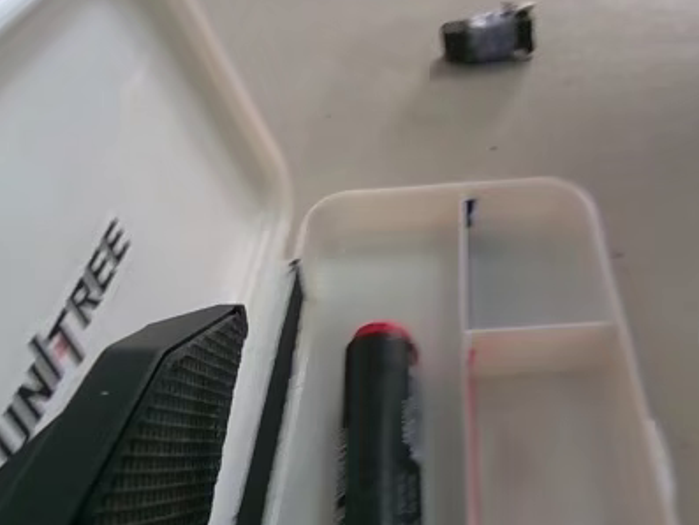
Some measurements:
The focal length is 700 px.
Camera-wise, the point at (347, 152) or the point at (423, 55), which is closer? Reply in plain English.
For the point at (347, 152) versus the point at (423, 55), closer to the camera is the point at (347, 152).
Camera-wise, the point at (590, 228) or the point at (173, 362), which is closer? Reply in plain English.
For the point at (590, 228) versus the point at (173, 362), closer to the camera is the point at (173, 362).
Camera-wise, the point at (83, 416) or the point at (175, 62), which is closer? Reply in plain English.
For the point at (83, 416) versus the point at (175, 62), closer to the camera is the point at (83, 416).
